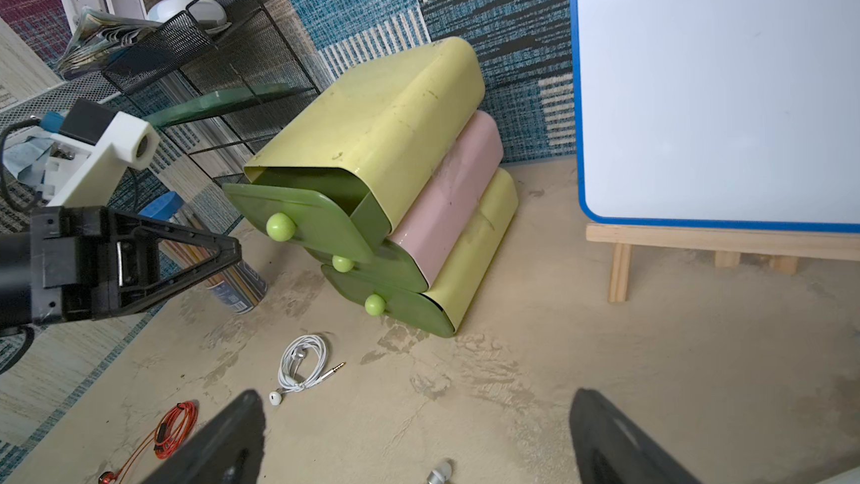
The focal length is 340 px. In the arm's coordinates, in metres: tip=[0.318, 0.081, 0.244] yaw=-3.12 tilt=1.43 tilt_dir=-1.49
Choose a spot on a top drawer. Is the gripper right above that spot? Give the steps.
Top drawer: at (307, 222)
Going straight down, the gripper lands: below the image
Offset right in the image ≈ -0.117 m
Offset up in the image ≈ 0.183 m
Image right, in the arm's axes = (cos(yaw), sin(yaw)) = (cos(-3.12), sin(-3.12)) = (-1.000, -0.022)
Image up, in the arm's axes = (-sin(yaw), cos(yaw)) = (0.022, -1.000)
Move = offset right * image right + offset up * image up = -0.117 * (-1.000, -0.022) + 0.183 * (0.022, -1.000) = (0.121, -0.180) m
Goal = tip + move = (0.318, 0.081) + (0.121, -0.180) = (0.439, -0.099) m
Length of the move = sqrt(0.121^2 + (-0.180)^2) = 0.217 m
Lined up (within 0.02 m)? 0.217 >= 0.02, so no
